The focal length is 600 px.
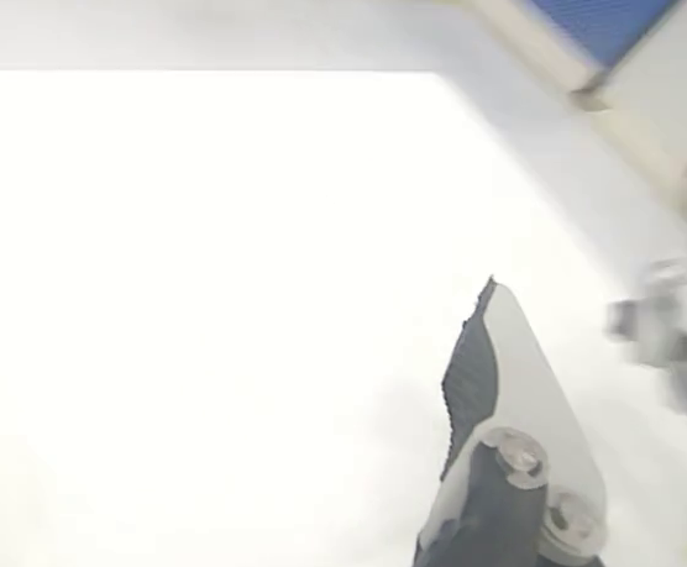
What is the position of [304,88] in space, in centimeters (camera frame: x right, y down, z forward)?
(-4.3, -22.4, 68.2)

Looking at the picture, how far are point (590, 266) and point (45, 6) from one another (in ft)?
5.19

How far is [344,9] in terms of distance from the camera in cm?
251.4

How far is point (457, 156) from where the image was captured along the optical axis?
2.518 ft

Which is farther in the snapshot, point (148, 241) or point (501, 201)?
point (501, 201)

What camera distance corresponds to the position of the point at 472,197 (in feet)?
2.40

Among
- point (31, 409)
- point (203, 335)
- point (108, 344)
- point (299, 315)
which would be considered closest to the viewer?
point (31, 409)

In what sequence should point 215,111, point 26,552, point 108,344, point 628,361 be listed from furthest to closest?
point 628,361
point 215,111
point 108,344
point 26,552

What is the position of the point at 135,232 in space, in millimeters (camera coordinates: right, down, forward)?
(-156, -38, 432)

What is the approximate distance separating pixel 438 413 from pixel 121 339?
259 millimetres

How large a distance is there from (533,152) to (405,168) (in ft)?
6.58

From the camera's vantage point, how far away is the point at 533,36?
10.636 ft

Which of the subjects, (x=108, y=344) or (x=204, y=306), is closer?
(x=108, y=344)

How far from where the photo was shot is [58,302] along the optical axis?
0.36m

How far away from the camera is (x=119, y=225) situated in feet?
1.40

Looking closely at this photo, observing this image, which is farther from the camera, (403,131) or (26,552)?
(403,131)

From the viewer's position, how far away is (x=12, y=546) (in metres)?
0.28

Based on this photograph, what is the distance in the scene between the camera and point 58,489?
304mm

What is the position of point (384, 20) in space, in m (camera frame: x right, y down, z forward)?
(0.184, -1.149, 2.644)

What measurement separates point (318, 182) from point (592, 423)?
337 mm

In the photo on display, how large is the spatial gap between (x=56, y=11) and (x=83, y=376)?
1625 millimetres

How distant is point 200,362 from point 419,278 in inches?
10.08

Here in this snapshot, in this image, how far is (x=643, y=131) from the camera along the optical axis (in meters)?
3.06
